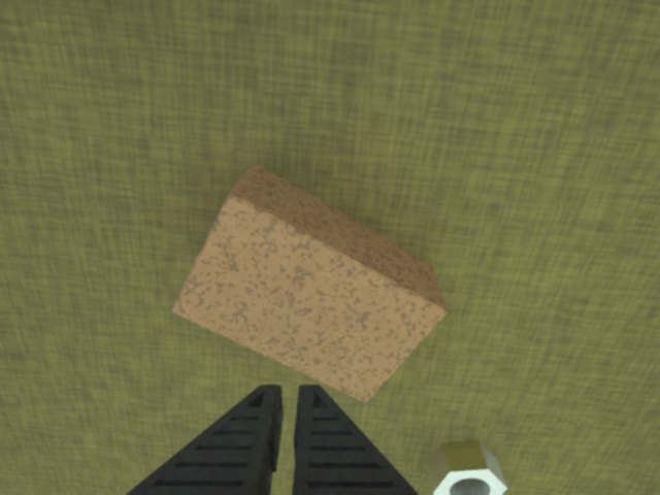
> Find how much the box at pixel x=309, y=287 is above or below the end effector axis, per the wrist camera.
up 0.5 centimetres
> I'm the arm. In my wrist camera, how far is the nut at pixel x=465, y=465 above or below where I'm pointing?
down 11.2 centimetres
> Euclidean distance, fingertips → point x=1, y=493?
27.8 centimetres
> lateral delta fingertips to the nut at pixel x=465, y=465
right 7.7 centimetres
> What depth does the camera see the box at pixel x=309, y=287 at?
13.7 centimetres
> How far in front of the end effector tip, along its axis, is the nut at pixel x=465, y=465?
6.1 centimetres
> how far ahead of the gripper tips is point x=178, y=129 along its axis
8.1 centimetres
